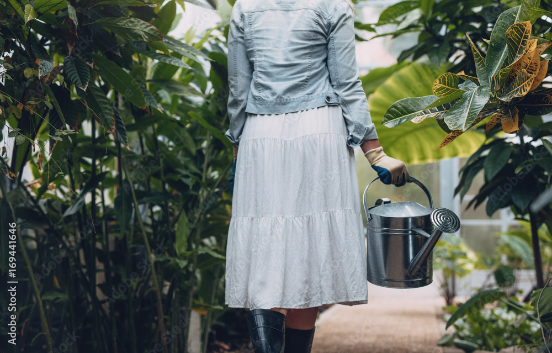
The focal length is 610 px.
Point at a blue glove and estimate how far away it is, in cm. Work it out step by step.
Pixel: (387, 167)
Opposite edges: (367, 151), (405, 182)
Apparent size = √((405 − 367)² + (182 − 151)²) = 49 px
Actual size ≈ 15.6 cm
Depth = focal length × actual size ÷ apparent size = 610 × 15.6 ÷ 49 = 194.2 cm
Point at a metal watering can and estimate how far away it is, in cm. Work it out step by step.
Pixel: (404, 239)
Opposite edges: (384, 285), (426, 188)
Apparent size = √((426 − 384)² + (285 − 188)²) = 106 px
Actual size ≈ 32.5 cm
Depth = focal length × actual size ÷ apparent size = 610 × 32.5 ÷ 106 = 187.0 cm
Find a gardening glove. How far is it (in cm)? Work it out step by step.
Pixel: (233, 170)
Opposite edges: (231, 193), (235, 146)
Apparent size = √((235 − 231)² + (193 − 146)²) = 47 px
Actual size ≈ 16.7 cm
Depth = focal length × actual size ÷ apparent size = 610 × 16.7 ÷ 47 = 216.7 cm
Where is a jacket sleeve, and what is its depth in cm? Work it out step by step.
Pixel: (237, 77)
Opposite edges: (237, 6), (237, 146)
Apparent size = 146 − 6 = 140 px
Actual size ≈ 47.9 cm
Depth = focal length × actual size ÷ apparent size = 610 × 47.9 ÷ 140 = 208.7 cm
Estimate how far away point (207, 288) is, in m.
2.52
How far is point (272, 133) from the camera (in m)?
1.94
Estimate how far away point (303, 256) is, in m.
1.84
